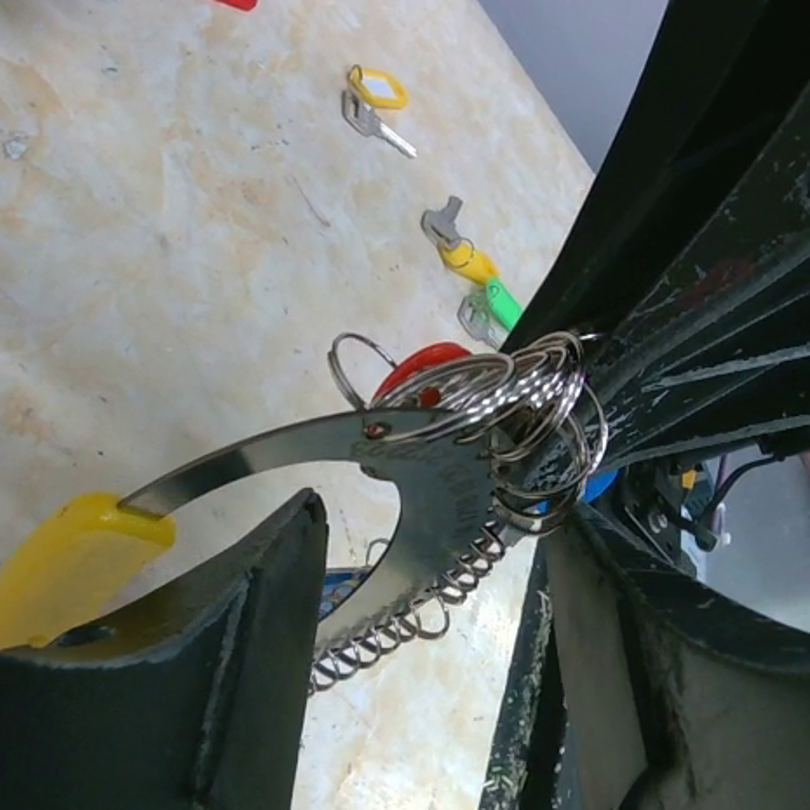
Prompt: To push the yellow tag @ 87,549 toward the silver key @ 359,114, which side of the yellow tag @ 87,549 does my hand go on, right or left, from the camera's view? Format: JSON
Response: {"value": "left"}

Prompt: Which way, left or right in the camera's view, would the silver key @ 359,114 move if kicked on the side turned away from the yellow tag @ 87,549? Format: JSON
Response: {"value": "left"}

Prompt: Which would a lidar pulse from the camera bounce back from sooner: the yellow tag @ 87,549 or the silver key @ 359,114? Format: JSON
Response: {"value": "the yellow tag"}

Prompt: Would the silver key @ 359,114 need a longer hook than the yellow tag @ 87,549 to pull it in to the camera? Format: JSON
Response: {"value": "yes"}

